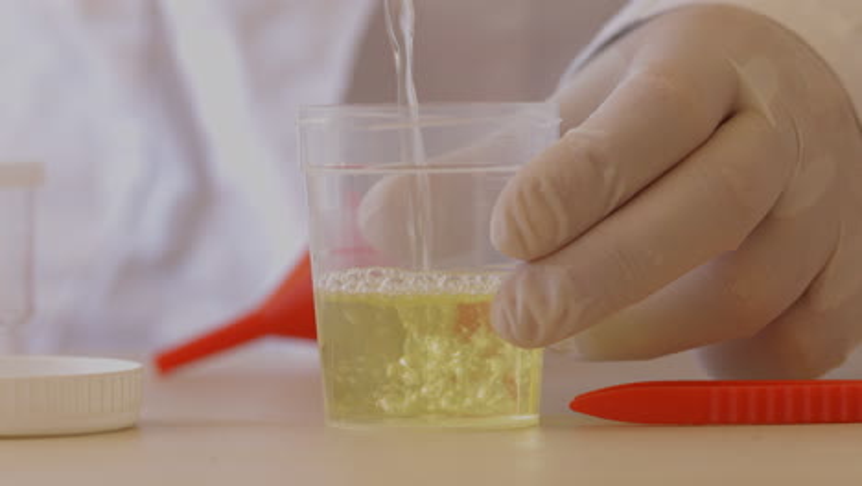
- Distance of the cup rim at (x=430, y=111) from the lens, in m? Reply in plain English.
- Relative to the camera, the cup rim at (x=430, y=111) sits at a depth of 0.454 meters.
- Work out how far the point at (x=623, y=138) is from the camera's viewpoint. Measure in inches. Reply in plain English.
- The point at (x=623, y=138) has a depth from the camera of 18.5 inches.
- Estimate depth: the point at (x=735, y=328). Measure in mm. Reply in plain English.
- The z-distance from the camera to the point at (x=735, y=328) is 547 millimeters.
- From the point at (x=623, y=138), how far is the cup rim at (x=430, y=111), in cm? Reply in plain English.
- The straight-line distance between the point at (x=623, y=138) and the cup rim at (x=430, y=111) is 5.2 centimeters.
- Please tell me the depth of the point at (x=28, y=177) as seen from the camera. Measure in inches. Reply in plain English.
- In camera coordinates, the point at (x=28, y=177) has a depth of 26.3 inches.
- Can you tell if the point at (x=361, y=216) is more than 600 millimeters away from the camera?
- No
